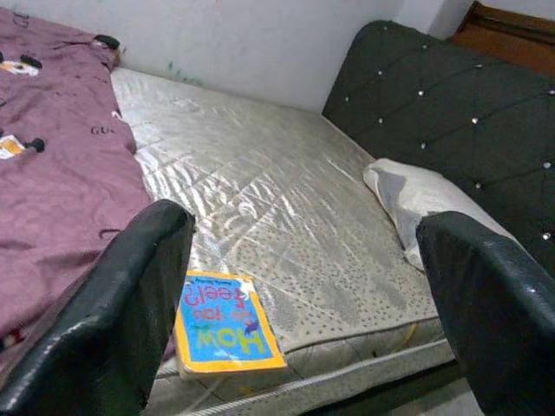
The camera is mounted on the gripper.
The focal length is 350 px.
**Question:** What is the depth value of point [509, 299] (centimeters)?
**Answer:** About 6.5 cm

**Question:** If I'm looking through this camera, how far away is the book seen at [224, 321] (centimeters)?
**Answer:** About 55.2 cm

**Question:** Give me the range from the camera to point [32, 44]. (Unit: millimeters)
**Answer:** About 1115 mm

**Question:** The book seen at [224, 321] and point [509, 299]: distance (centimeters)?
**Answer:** About 53.1 cm

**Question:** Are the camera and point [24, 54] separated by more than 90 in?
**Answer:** Nope

